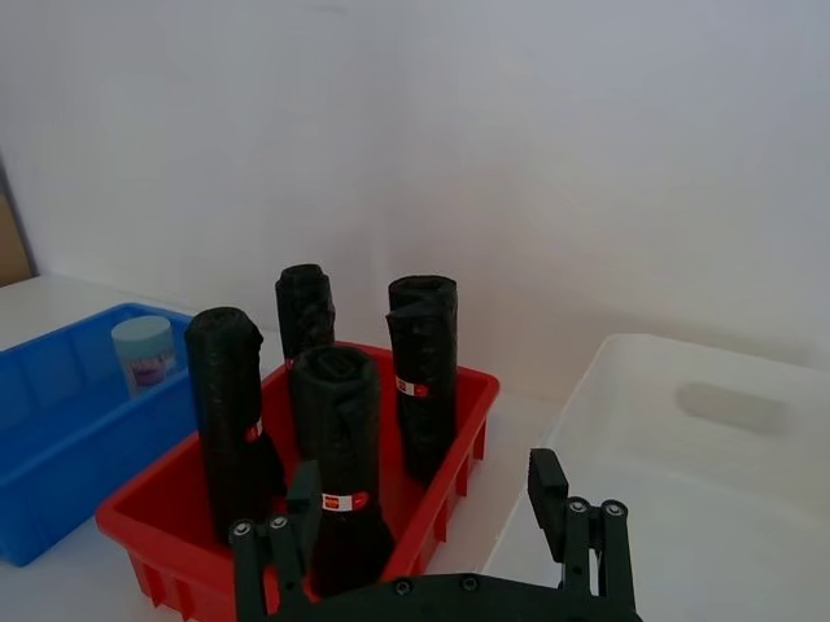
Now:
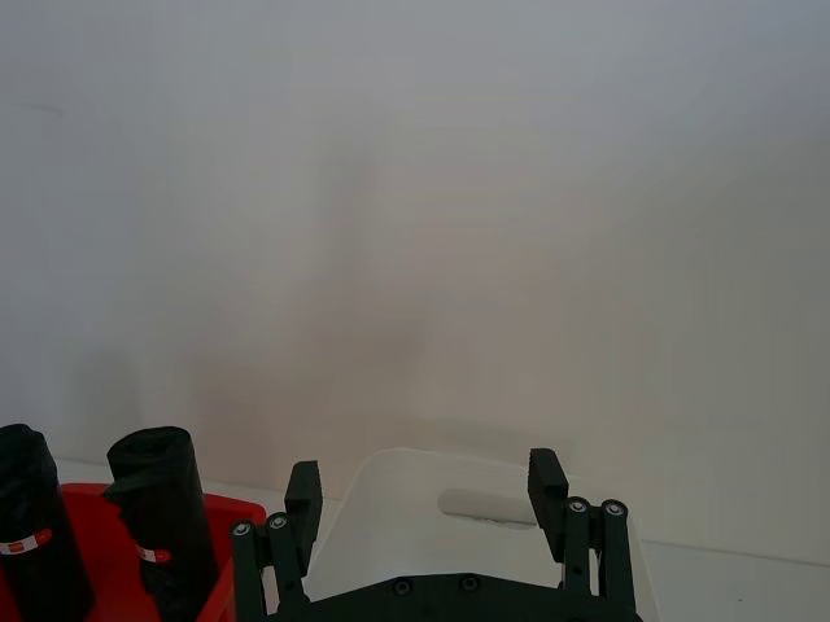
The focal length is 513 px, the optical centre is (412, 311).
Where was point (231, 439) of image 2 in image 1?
hidden
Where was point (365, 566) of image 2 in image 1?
[593, 447]
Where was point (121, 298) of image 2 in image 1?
[371, 189]
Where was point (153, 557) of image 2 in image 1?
[412, 391]
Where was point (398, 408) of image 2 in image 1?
[630, 307]
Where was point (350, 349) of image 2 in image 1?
[587, 240]
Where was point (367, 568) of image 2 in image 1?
[594, 450]
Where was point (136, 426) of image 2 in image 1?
[368, 313]
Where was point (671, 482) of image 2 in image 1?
out of view
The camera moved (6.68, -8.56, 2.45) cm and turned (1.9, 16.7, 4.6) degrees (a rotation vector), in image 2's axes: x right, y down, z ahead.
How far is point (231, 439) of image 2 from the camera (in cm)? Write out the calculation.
In image 1: hidden, so can't triangulate
Estimated depth ≈ 50.3 cm
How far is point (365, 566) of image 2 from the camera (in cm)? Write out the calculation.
In image 1: (593, 447)
Lens distortion: small
Corrected for the turn = (593, 447) rotated by (-1.9, -16.7, -4.6) degrees = (448, 448)
Parallax in y = 448 − 566 = -118 px
Pixels from centre = 448 − 311 = 137 px
Depth = (focal length × move down − pixels from centre × move ahead) / parallax = (513 × (-8.56) − 137 × 2.45) / (-118) = (-4391.28 − 335.65) / (-118) = -4726.93 / (-118) = 40.1 cm
